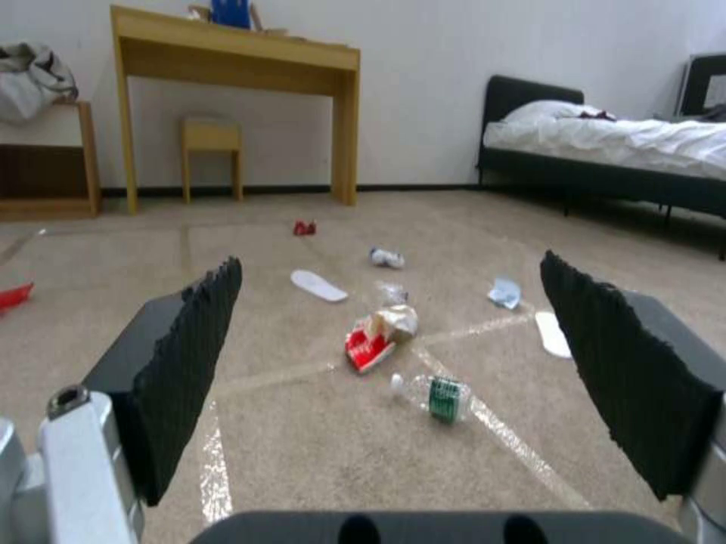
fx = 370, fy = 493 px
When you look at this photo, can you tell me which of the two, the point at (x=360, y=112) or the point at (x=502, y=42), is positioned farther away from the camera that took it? The point at (x=502, y=42).
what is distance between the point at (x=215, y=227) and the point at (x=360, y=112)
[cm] ~153 cm.
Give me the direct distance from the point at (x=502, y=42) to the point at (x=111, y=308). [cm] ~366 cm.
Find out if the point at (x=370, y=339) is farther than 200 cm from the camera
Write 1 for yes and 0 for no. 0
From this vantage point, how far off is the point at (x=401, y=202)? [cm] ~290 cm.
